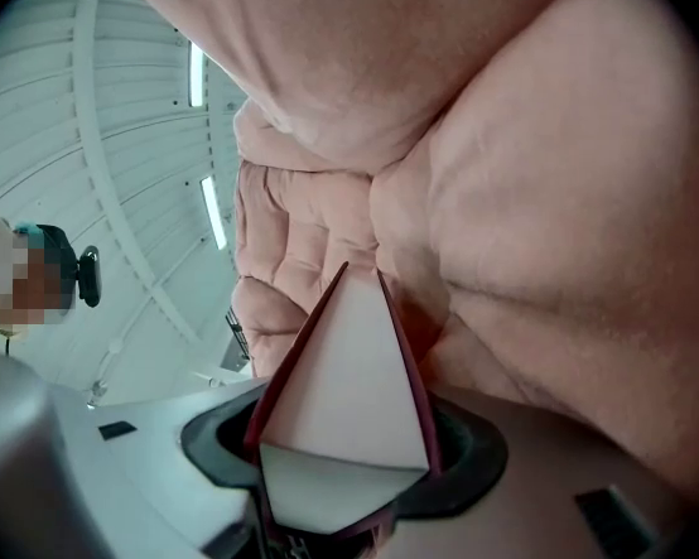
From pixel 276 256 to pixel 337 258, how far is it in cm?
24.0

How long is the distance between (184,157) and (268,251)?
118.92 inches

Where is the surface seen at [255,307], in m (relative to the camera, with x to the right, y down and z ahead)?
(-0.290, 0.086, 0.545)

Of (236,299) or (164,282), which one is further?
(164,282)

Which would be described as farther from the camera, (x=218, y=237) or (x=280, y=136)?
(x=218, y=237)

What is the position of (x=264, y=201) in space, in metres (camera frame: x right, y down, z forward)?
(-0.236, -0.220, 0.482)

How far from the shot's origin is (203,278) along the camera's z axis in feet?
10.059

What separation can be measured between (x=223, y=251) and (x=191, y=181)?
173.3 centimetres

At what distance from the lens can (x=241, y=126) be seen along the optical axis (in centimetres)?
34.3

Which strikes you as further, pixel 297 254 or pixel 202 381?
pixel 202 381

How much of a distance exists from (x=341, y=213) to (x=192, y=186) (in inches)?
132.14

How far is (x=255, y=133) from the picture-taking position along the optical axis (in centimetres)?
32.5

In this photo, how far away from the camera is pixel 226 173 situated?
3.034 metres

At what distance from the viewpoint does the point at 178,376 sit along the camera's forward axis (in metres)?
2.349

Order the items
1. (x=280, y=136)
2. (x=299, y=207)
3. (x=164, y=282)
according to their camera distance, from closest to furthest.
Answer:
(x=280, y=136) → (x=299, y=207) → (x=164, y=282)

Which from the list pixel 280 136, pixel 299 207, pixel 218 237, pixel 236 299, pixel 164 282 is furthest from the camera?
pixel 218 237

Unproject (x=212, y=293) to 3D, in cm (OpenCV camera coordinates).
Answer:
(-286.2, 28.3, 343.7)

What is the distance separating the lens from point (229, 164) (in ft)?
9.865

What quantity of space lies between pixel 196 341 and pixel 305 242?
3.844 meters

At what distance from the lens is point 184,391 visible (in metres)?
2.227

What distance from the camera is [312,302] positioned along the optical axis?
0.474 meters

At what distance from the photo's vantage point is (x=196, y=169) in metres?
2.226

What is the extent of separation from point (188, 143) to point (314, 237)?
3244 mm
